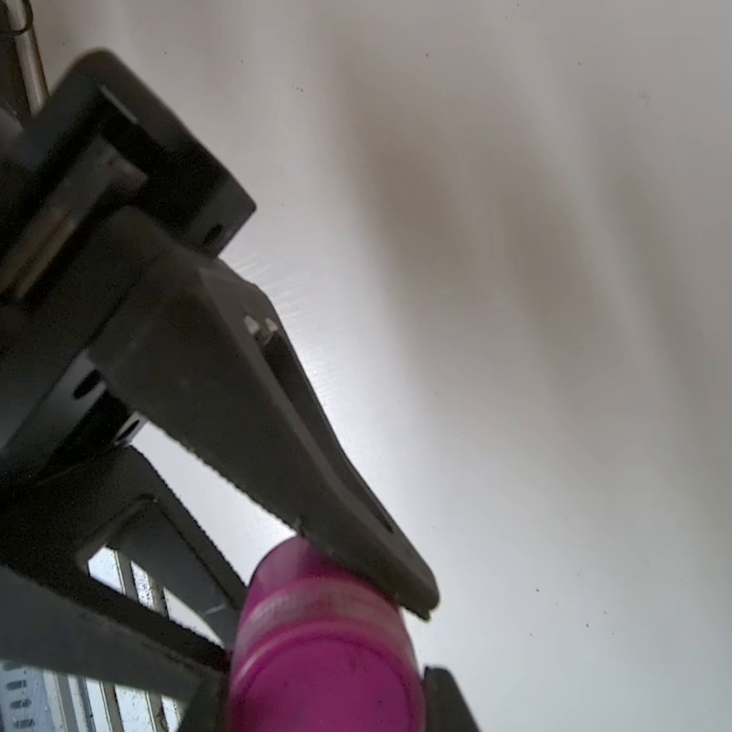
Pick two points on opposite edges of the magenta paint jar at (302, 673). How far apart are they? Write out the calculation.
True size ≈ 2.9 cm
Edges: (232, 669), (421, 682)
Apparent size = sqrt((421 - 232)^2 + (682 - 669)^2) = 189 px
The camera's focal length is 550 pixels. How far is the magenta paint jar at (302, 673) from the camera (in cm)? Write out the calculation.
Depth = focal length * true size / apparent size = 550 * 2.9 / 189 = 8.4 cm
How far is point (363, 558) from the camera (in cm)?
9.9
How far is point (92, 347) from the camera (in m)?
0.094
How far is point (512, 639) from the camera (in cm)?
24.4
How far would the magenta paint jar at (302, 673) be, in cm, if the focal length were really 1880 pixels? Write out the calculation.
Depth = focal length * true size / apparent size = 1880 * 2.9 / 189 = 28.8 cm
